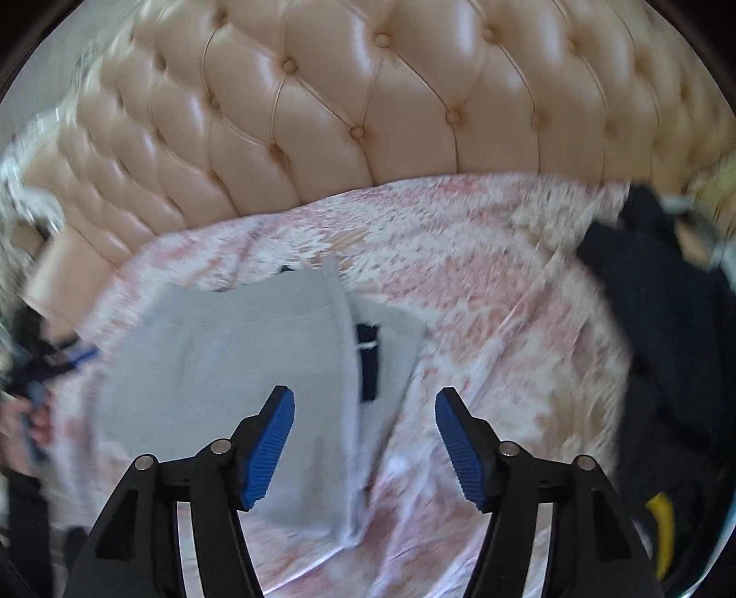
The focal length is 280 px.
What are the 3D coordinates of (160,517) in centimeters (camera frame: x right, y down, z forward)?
(-5.2, 5.2, 4.5)

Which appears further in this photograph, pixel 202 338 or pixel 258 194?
pixel 258 194

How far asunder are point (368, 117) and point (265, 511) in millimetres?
451

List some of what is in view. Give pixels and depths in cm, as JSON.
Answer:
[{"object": "pink flowered bedspread", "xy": [484, 286], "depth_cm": 22.1}]

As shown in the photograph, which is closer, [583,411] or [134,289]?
[583,411]

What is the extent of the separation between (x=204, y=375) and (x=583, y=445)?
0.312 metres

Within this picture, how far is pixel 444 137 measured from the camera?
34.0 centimetres

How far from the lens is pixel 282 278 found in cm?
28.1

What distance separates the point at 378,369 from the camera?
189 millimetres

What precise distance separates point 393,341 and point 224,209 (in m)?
0.450

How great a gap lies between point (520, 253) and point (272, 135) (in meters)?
0.368

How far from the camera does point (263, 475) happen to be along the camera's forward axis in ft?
0.245

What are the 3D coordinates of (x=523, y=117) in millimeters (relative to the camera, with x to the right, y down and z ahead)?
(230, -289, 285)

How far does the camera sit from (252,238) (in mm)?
404

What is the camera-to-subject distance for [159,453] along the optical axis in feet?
0.682

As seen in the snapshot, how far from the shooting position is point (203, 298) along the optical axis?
322 millimetres

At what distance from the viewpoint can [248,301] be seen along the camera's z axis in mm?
282

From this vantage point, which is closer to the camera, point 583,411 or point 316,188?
point 583,411
